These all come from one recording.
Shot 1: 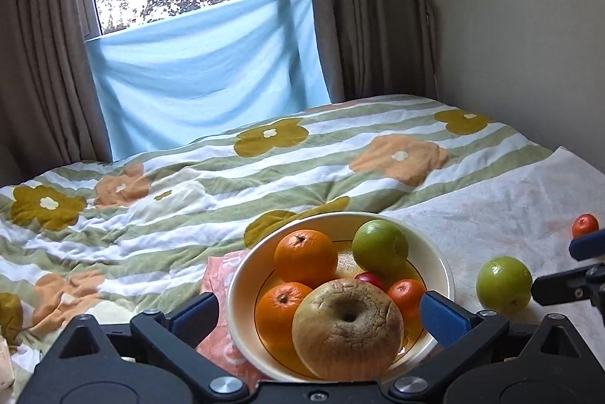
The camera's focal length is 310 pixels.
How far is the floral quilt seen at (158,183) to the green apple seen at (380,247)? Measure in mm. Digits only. 909
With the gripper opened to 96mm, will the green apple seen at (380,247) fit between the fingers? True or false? true
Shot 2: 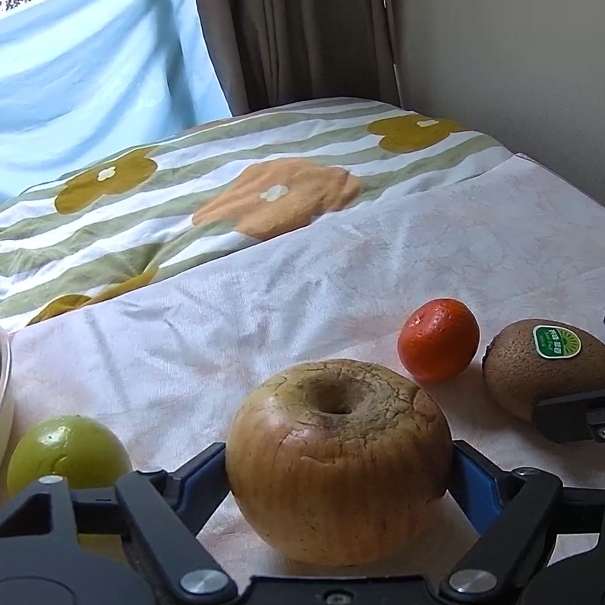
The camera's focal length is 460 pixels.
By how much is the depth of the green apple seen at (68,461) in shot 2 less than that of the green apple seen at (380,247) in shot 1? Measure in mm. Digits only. 136
